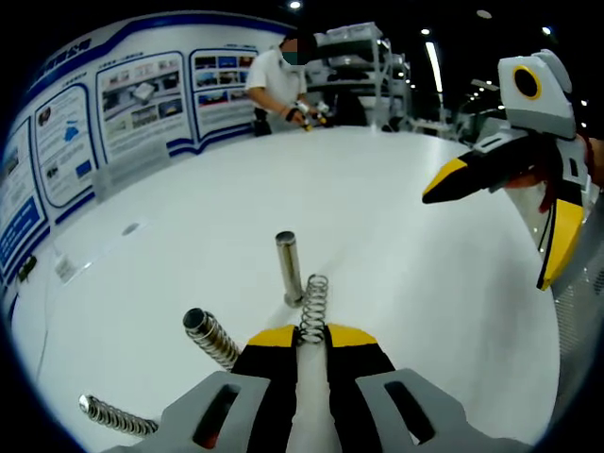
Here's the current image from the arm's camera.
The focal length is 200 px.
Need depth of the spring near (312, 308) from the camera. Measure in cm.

From the lens, the spring near (312, 308) is about 13.4 cm away.

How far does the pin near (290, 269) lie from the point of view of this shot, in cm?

The camera sees the pin near (290, 269) at a depth of 12.0 cm.

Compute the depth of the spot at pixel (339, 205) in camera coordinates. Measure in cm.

The distance between the lens and the spot at pixel (339, 205) is 26.6 cm.

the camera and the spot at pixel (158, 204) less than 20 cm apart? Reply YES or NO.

NO

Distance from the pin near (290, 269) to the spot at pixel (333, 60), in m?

The spot at pixel (333, 60) and the pin near (290, 269) are 4.110 m apart.

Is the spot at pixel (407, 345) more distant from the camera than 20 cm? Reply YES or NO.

NO

